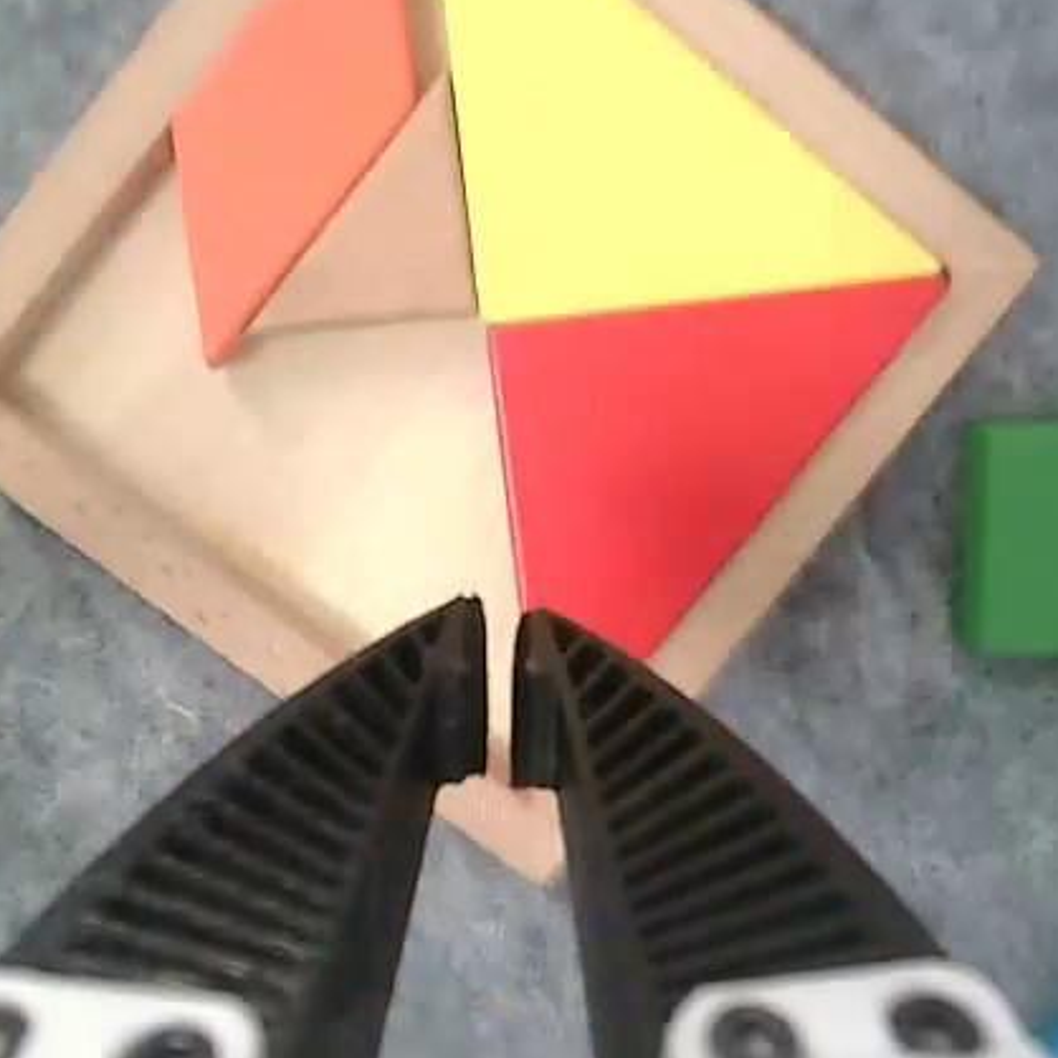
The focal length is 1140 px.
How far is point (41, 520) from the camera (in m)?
0.169
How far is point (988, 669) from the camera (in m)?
0.184
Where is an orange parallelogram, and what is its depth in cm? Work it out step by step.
Pixel: (294, 102)
Endpoints: (223, 51), (374, 162)
Size in pixels = √((374 - 223)² + (162 - 51)²) = 187 px
Actual size ≈ 2.6 cm
Depth = focal length · actual size / size in pixels = 1140 · 2.6 / 187 = 15.9 cm
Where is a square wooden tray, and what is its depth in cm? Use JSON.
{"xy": [117, 520], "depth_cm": 16.9}
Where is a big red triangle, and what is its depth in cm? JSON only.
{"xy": [687, 444], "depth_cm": 16.9}
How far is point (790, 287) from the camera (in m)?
0.168
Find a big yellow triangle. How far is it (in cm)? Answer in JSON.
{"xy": [623, 153], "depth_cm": 16.5}
